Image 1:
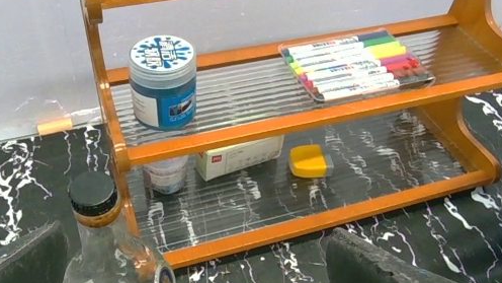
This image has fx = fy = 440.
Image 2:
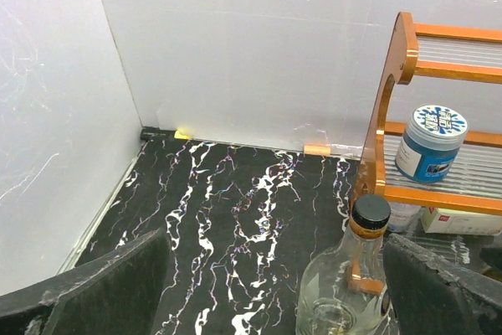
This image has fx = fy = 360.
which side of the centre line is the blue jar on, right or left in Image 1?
Left.
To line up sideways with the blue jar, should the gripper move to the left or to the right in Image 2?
Right.
